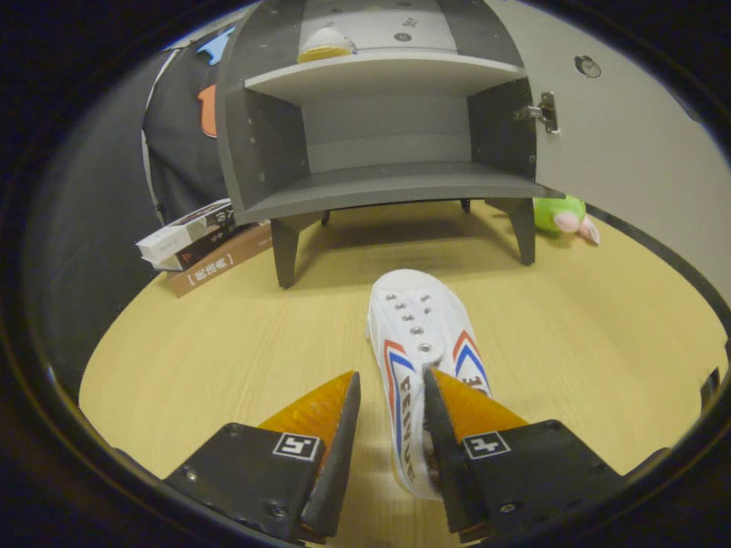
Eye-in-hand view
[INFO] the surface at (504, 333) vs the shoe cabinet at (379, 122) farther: The shoe cabinet at (379, 122)
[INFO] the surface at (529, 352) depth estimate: 17 centimeters
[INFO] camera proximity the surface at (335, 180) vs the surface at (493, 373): The surface at (493, 373)
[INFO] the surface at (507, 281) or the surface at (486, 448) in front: The surface at (486, 448)
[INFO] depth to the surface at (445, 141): 41 centimeters
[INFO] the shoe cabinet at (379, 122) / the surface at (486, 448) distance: 52 centimeters
